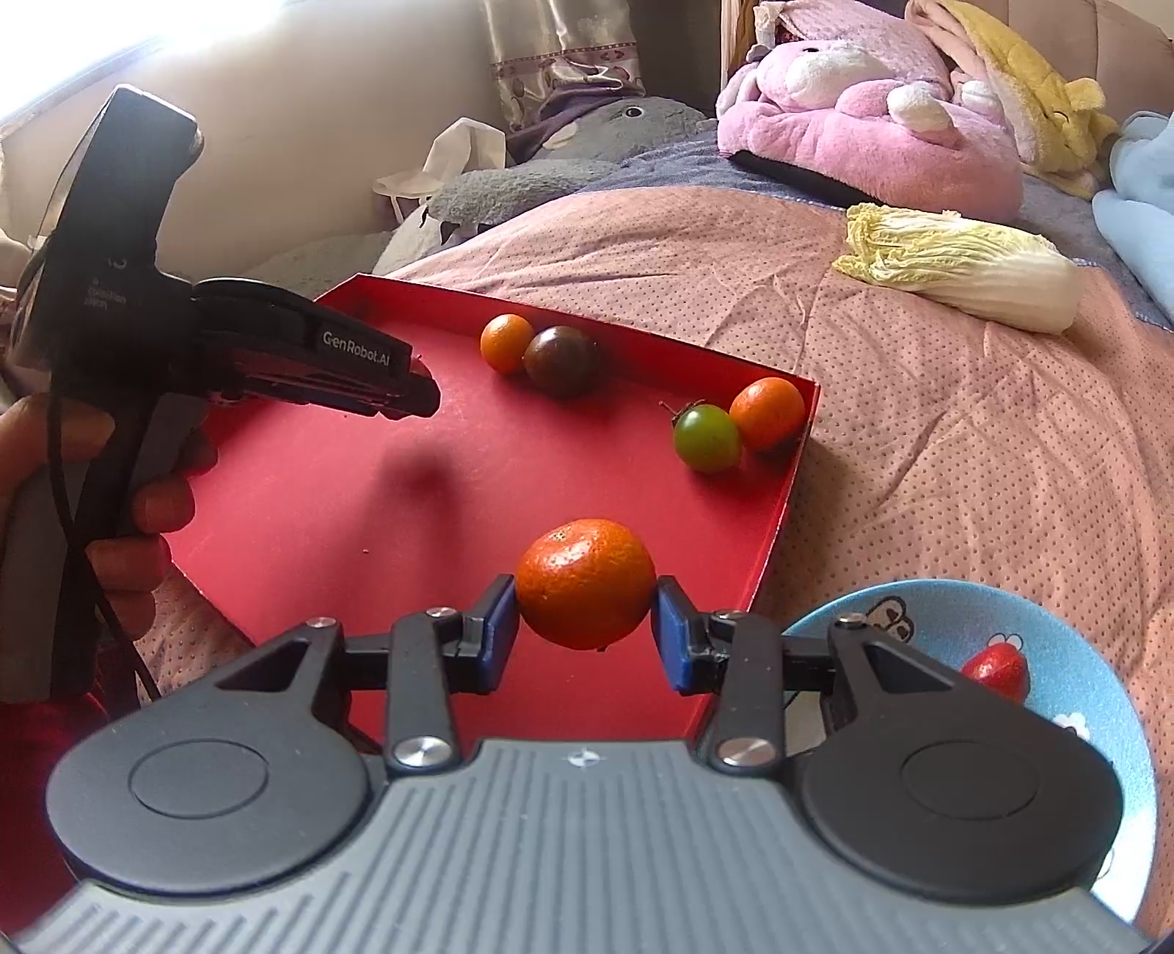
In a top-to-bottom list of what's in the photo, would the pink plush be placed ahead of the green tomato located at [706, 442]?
Yes.
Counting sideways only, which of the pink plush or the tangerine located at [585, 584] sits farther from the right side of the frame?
The tangerine.
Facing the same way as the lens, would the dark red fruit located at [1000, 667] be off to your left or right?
Right.
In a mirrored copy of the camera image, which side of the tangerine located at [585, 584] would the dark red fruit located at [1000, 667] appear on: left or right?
Left.
